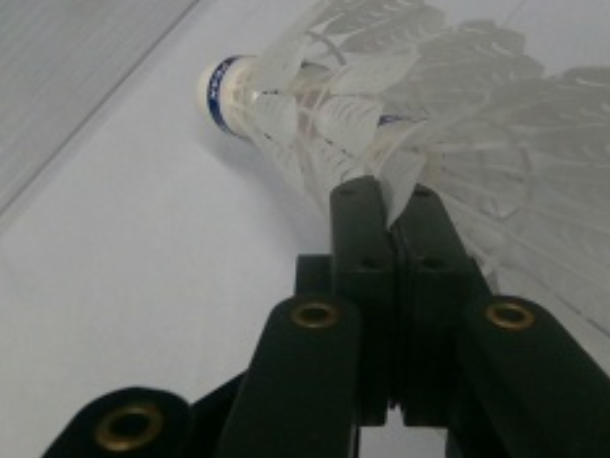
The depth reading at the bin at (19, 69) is 26 cm.
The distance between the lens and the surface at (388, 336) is 8 cm.
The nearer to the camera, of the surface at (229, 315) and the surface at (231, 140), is the surface at (229, 315).
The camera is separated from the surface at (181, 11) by 24 cm.
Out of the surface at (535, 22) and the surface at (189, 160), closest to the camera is the surface at (535, 22).
